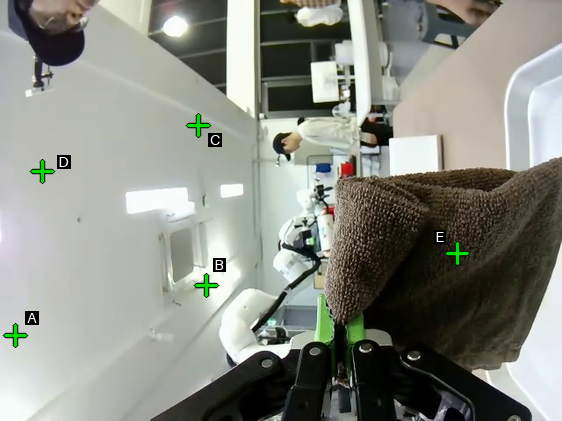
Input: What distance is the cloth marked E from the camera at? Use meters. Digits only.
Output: 0.11
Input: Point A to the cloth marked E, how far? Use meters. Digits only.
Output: 1.81
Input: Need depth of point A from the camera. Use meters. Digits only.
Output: 1.14
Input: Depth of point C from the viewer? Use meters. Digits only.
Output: 3.49
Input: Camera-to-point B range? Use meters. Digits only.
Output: 3.56
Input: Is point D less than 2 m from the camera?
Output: Yes
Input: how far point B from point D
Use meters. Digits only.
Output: 2.42
